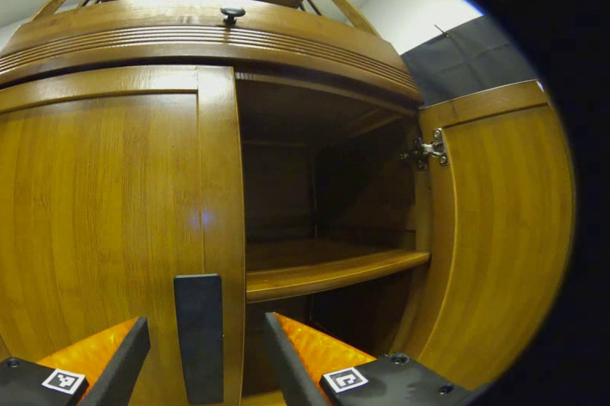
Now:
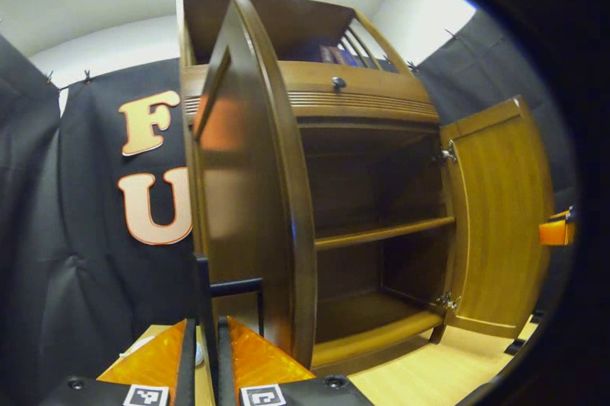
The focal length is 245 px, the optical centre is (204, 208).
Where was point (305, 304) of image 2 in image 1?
moved
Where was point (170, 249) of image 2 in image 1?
hidden
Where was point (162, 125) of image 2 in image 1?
hidden
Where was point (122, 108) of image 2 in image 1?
hidden
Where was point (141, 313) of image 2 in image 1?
hidden
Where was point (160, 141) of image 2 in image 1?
hidden
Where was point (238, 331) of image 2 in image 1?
on the gripper
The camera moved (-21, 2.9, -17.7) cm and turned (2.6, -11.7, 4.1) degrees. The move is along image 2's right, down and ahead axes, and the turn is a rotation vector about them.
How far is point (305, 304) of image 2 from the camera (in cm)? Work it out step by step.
In image 1: it moved, so can't triangulate
Depth by eye: about 12.0 cm
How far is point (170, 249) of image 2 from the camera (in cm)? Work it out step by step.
In image 1: hidden, so can't triangulate
Depth by eye: about 93.7 cm
